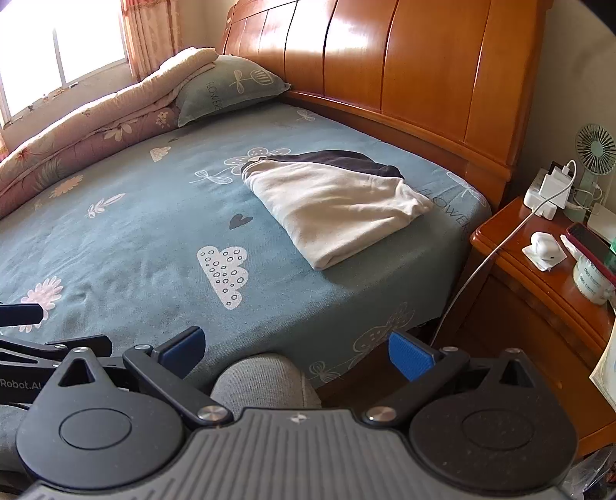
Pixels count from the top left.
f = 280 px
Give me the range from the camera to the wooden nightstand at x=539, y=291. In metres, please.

That's 0.285 metres.

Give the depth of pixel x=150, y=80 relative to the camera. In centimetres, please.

I'd estimate 84.9 centimetres.

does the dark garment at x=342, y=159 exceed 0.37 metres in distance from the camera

yep

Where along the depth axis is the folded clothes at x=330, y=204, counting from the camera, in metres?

Somewhere near 0.421 metres.

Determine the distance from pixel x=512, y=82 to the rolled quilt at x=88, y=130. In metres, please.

approx 1.322 metres

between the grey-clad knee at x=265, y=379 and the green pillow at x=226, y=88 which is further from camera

It would be the green pillow.

